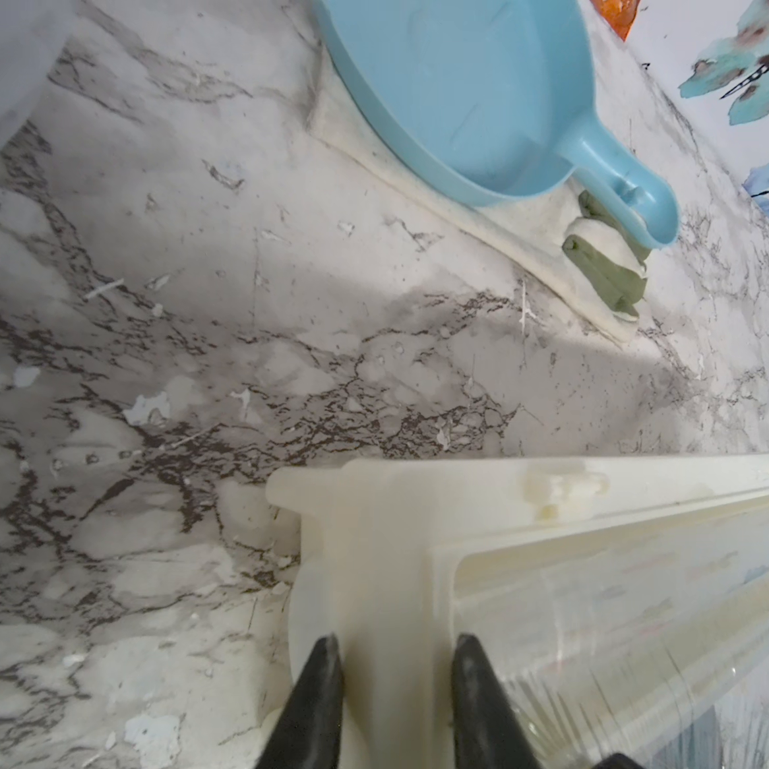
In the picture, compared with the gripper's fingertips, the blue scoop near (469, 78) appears higher.
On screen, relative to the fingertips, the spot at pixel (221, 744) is lower.
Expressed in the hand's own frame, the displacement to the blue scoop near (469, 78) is 0.041 m to the right, 0.123 m up and 0.194 m forward.
